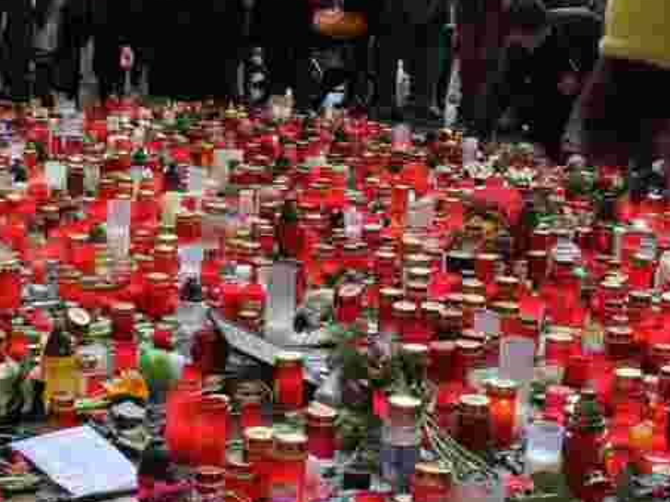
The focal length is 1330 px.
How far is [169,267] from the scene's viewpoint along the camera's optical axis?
15.4 feet

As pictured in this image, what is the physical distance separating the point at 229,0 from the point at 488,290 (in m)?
5.64

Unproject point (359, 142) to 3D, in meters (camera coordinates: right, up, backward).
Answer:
(0.14, 0.63, -7.69)

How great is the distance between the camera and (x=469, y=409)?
137 inches

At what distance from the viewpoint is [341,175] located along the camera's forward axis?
6.43 metres

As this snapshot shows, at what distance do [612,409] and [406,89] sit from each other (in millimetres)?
7756

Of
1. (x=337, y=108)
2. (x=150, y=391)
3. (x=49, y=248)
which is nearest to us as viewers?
(x=150, y=391)

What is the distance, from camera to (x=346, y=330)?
4.03 m

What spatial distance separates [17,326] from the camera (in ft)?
13.9

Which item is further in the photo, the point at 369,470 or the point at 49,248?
the point at 49,248

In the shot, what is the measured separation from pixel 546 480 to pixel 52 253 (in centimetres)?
244

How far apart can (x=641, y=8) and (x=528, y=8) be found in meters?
6.99

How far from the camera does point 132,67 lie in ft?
34.4

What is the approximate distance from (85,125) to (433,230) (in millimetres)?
2967

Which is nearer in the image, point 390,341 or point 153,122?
point 390,341

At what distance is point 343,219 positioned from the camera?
5.61m

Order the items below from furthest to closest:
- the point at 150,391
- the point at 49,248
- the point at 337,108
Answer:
the point at 337,108
the point at 49,248
the point at 150,391

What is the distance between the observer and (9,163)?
20.9ft

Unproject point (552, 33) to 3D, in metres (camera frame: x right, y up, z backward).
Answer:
(1.25, 1.25, -7.66)

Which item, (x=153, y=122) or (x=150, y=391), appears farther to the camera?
(x=153, y=122)

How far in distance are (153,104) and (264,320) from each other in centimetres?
527

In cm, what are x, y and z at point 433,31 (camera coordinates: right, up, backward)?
(73, 164, -989)

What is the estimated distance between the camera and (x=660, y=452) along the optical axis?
139 inches
